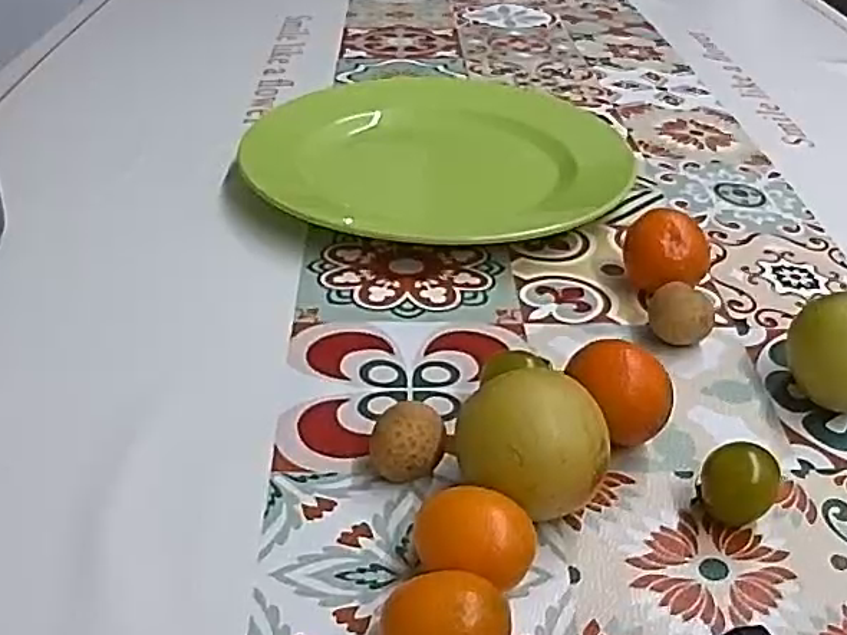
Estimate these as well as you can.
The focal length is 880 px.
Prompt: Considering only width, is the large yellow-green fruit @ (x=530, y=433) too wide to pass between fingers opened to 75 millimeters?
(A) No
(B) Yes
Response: A

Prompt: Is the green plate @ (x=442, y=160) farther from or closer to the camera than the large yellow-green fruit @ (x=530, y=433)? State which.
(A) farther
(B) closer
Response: A

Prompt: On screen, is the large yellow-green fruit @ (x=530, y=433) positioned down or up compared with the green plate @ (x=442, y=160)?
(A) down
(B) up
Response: A

